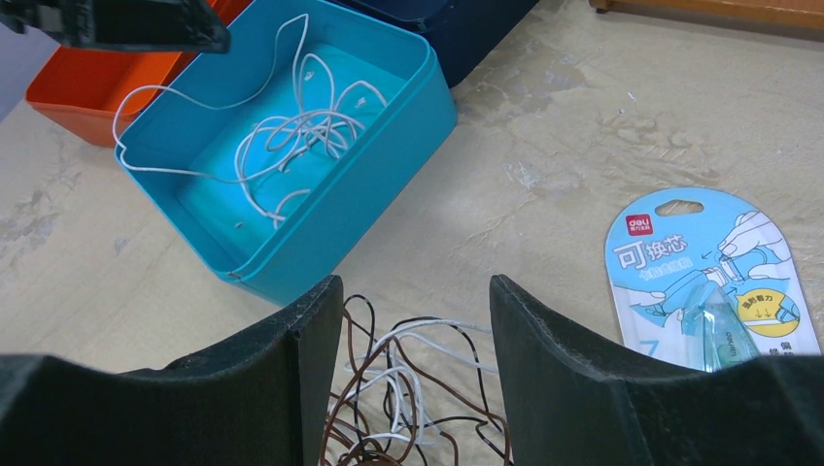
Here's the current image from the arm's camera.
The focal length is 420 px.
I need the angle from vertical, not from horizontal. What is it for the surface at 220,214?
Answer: 89 deg
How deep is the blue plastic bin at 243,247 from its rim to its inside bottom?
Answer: 55 millimetres
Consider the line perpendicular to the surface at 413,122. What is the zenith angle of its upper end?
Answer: 89 deg
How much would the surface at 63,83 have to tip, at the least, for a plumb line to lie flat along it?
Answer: 5 deg
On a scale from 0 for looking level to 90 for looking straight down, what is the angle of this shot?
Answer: 58 deg
